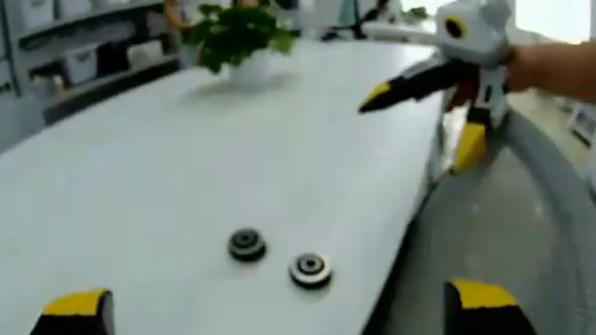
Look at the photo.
**Hey, how wide's the small metal wheel seen at column 310, row 270, in centimeters? Roughly is fine. Reply in plain English.**
To grasp the small metal wheel seen at column 310, row 270, the gripper must open about 4 cm.

